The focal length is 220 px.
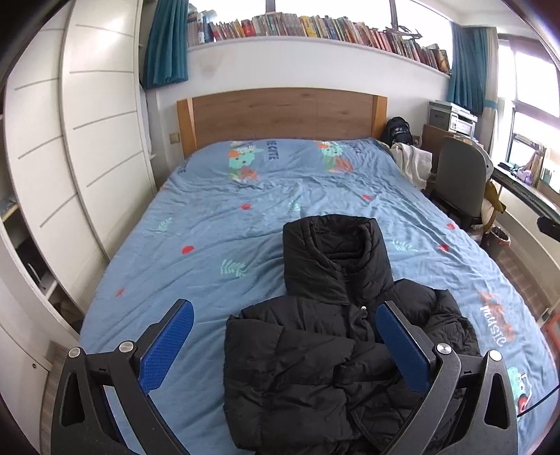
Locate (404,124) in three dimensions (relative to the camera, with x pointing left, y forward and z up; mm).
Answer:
(-976, 1364, 918)

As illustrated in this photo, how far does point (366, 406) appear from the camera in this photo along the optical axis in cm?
23.2

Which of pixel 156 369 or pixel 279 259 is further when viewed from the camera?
pixel 279 259

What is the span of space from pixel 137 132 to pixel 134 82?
0.38 m

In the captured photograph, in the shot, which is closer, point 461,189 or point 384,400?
point 384,400

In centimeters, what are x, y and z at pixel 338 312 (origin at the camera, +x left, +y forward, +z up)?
(-11.5, 42.6, -15.6)

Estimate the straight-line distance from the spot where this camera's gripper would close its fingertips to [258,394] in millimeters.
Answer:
261

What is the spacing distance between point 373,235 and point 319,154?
2.879 ft

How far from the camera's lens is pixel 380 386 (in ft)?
0.84

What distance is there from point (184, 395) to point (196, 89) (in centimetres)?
174.4

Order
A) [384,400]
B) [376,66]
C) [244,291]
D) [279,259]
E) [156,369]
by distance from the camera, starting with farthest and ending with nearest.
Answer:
[376,66] → [279,259] → [244,291] → [384,400] → [156,369]

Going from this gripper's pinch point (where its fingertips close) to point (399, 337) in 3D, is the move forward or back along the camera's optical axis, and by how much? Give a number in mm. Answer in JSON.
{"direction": "back", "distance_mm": 51}

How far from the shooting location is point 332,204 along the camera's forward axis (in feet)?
2.86

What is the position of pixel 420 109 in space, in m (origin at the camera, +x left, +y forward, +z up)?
(-1.205, 1.358, 1.135)

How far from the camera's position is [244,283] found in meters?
0.54

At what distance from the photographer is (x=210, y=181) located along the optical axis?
1084 mm

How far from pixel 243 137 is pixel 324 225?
1.13 metres

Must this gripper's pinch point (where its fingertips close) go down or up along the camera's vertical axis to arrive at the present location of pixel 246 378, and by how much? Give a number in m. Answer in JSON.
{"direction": "down", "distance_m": 0.193}

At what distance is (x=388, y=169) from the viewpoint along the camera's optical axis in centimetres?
120.4

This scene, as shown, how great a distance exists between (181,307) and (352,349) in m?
0.33

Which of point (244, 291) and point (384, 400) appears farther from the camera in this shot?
point (244, 291)

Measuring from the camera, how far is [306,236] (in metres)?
0.52

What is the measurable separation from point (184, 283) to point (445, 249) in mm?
870

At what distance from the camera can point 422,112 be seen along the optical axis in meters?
1.38

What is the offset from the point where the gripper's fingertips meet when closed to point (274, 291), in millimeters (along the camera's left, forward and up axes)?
(23, 385, -96)

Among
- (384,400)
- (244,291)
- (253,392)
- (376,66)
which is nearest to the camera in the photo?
(384,400)

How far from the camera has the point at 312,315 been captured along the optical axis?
0.41 meters
